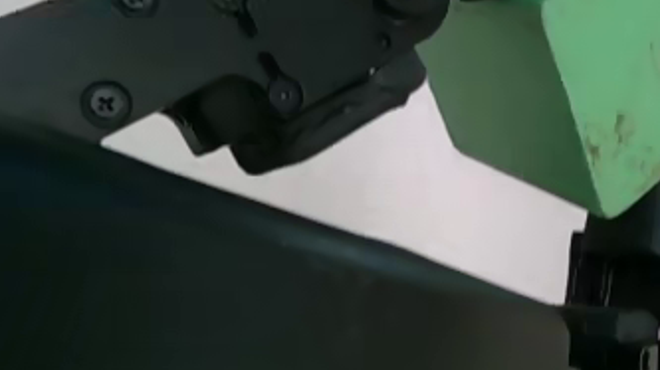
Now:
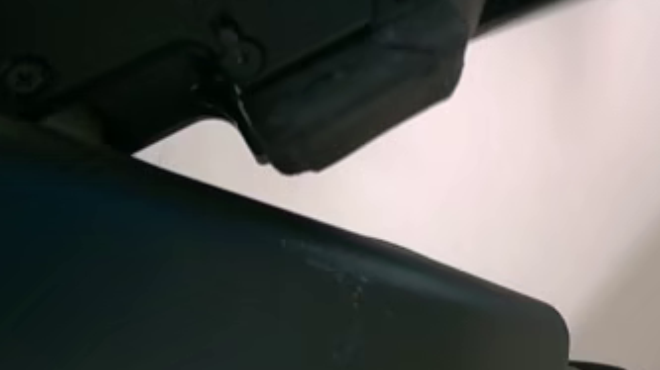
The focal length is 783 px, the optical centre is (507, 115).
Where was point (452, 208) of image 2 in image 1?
[464, 235]
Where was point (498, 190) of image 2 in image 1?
[504, 208]
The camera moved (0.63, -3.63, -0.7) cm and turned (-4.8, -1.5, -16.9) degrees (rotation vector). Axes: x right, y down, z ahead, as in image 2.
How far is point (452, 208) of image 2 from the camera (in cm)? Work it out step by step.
Match in image 1: (464, 235)
Lens distortion: small
Corrected for the turn = (464, 235) rotated by (4.8, 1.5, 16.9) degrees = (461, 155)
Disparity in y = 155 - 208 = -53 px
Pixels from centre = 155 - 115 = 40 px
Depth = (focal length * move down - pixels from centre * move ahead) / disparity = (783 * (-3.63) - 40 * (-0.7)) / (-53) = (-2842.29 - (-28)) / (-53) = -2814.29 / (-53) = 53.1 cm
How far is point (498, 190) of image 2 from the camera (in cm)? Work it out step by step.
Match in image 1: (504, 208)
Lens distortion: small
Corrected for the turn = (504, 208) rotated by (4.8, 1.5, 16.9) degrees = (507, 141)
Disparity in y = 141 - 190 = -49 px
Pixels from centre = 141 - 115 = 26 px
Depth = (focal length * move down - pixels from centre * move ahead) / disparity = (783 * (-3.63) - 26 * (-0.7)) / (-49) = (-2842.29 - (-18.2)) / (-49) = -2824.09 / (-49) = 57.6 cm
